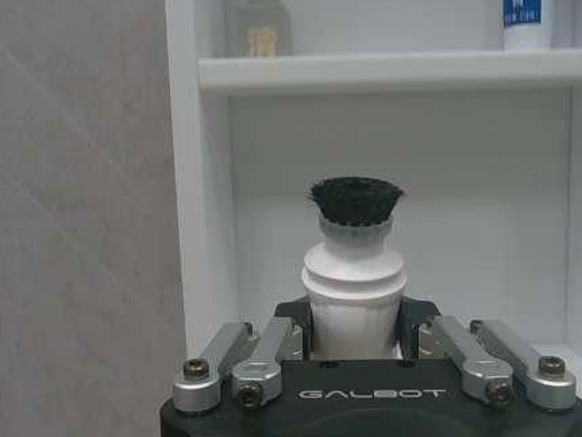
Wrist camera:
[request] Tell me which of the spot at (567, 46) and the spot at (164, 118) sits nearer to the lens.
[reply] In the depth comparison of the spot at (567, 46) and the spot at (164, 118), the closer one is the spot at (567, 46).
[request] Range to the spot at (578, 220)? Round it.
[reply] The z-distance from the camera to the spot at (578, 220) is 38 cm.
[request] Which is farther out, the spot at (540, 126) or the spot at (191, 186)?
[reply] As for the spot at (540, 126) and the spot at (191, 186), the farther away is the spot at (540, 126).
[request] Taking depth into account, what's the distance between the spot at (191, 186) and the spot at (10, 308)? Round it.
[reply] The vector from the spot at (191, 186) to the spot at (10, 308) has a length of 23 cm.
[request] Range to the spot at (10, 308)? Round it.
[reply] Relative to the camera, the spot at (10, 308) sits at a depth of 44 cm.
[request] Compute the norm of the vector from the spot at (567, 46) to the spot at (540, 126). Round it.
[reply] The Euclidean distance from the spot at (567, 46) to the spot at (540, 126) measures 6 cm.
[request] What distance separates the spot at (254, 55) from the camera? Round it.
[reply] Measured from the camera, the spot at (254, 55) is 35 cm away.
